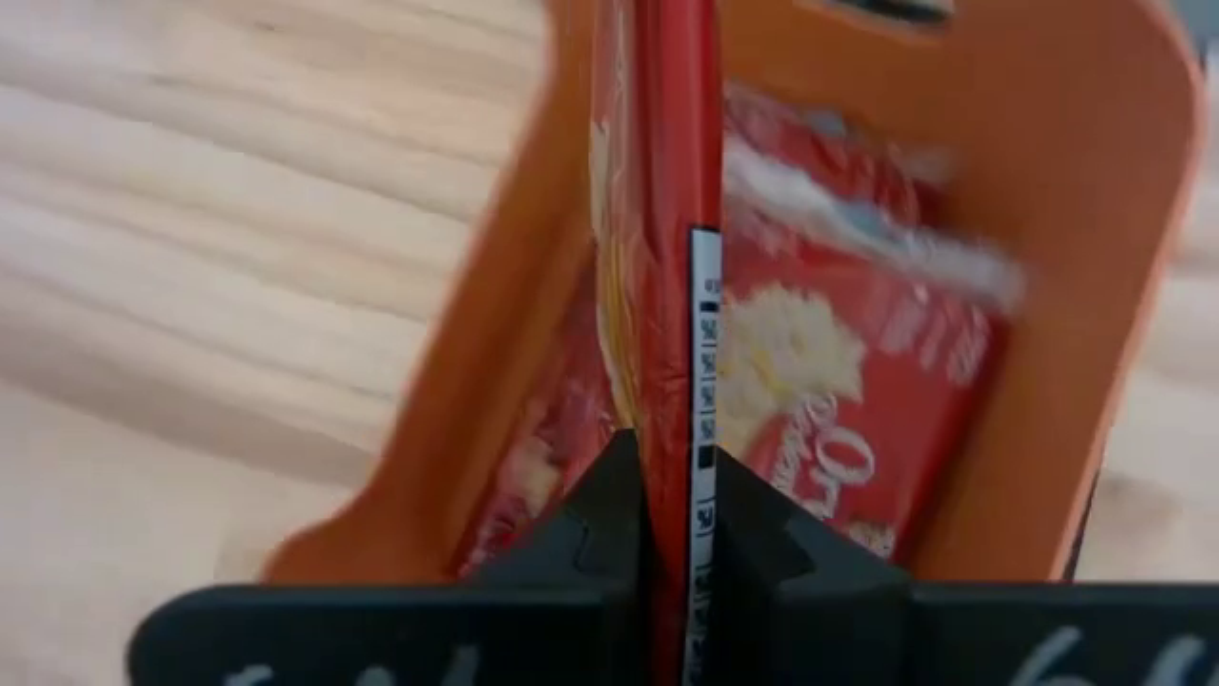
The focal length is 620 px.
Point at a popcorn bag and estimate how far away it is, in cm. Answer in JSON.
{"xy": [858, 418], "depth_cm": 19.6}
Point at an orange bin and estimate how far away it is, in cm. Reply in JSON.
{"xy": [1048, 84], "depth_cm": 18.2}
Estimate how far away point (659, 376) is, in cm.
7.4
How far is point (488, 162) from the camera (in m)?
0.303
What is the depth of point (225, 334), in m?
0.300
